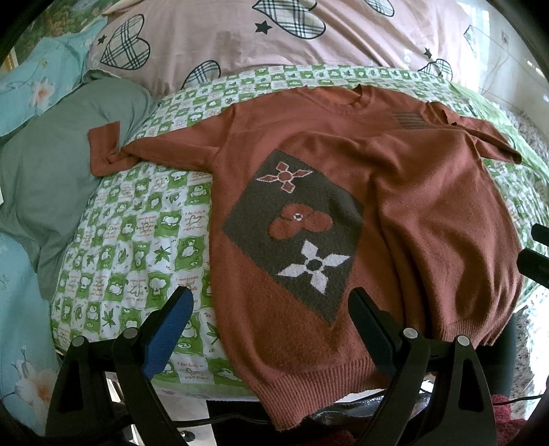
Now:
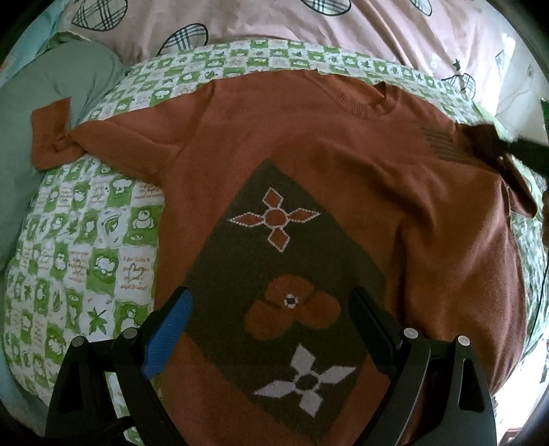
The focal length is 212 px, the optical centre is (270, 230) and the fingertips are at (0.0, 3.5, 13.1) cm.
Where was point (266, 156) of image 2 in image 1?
[275, 147]
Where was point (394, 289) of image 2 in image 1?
[371, 211]
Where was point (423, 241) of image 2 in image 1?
[391, 180]
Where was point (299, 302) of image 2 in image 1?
[304, 217]
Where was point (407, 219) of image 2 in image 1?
[378, 170]
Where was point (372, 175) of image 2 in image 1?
[348, 148]
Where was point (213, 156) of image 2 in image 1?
[241, 149]
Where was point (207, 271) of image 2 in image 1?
[244, 207]
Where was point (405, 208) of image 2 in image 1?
[375, 163]
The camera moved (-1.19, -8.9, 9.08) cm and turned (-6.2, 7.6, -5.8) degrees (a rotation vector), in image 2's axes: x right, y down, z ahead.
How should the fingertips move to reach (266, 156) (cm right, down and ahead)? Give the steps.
Same point in image 1: (275, 147)
Lens distortion: too large to triangulate
Estimated depth ≈ 20.0 cm
Right of the camera ≈ -0.4 cm
Down from the camera ≈ -7.3 cm
From the fingertips = (right, down, depth) - fingertips = (-0.4, -7.3, 20.0) - (0.0, 3.5, 13.1) = (-0.4, -10.8, 6.9) cm
Between the fingers? no
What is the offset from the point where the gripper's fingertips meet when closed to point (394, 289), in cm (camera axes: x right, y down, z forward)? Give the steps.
Same point in image 1: (371, 211)
Lens distortion: too large to triangulate
Estimated depth ≈ 15.1 cm
Right of the camera ≈ 10.4 cm
Down from the camera ≈ 5.0 cm
From the fingertips = (right, down, depth) - fingertips = (10.4, 5.0, 15.1) - (0.0, 3.5, 13.1) = (10.4, 1.5, 2.0) cm
Between the fingers? no
